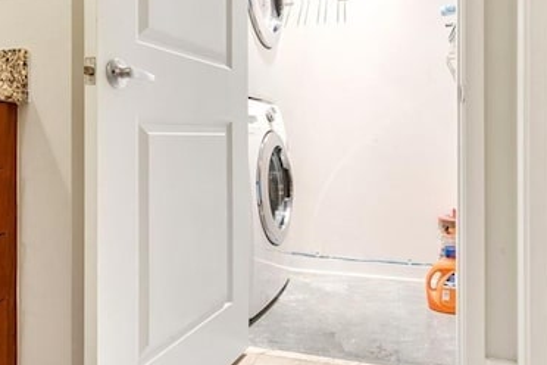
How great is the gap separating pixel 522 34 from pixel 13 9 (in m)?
1.34

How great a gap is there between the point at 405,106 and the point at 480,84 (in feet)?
3.73

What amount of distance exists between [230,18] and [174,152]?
0.54 m

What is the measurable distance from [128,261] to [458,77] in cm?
110

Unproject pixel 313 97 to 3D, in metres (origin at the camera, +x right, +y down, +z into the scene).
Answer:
(0.25, -0.52, 2.58)

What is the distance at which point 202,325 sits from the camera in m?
1.29

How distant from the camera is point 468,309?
1.36m

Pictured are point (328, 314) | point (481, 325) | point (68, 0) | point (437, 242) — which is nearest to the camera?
point (68, 0)

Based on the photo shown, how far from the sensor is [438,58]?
2347 millimetres

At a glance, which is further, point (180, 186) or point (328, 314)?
point (328, 314)

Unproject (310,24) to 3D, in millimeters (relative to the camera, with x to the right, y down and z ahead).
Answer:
(227, -965, 2531)

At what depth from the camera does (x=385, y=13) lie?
94.8 inches

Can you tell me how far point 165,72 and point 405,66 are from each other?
1.74 m

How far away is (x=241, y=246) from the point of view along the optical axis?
1502mm

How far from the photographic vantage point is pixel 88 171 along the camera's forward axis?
857 millimetres

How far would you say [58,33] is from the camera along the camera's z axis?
3.22 feet

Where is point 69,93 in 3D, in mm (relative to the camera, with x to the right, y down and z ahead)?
(-479, -211, 992)

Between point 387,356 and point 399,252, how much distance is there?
3.14 ft

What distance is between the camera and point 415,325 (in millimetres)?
1883

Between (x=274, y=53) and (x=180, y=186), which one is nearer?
(x=180, y=186)

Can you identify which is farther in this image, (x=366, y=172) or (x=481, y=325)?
(x=366, y=172)

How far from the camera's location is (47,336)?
108cm

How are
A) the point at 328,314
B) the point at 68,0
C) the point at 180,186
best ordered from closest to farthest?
the point at 68,0 < the point at 180,186 < the point at 328,314
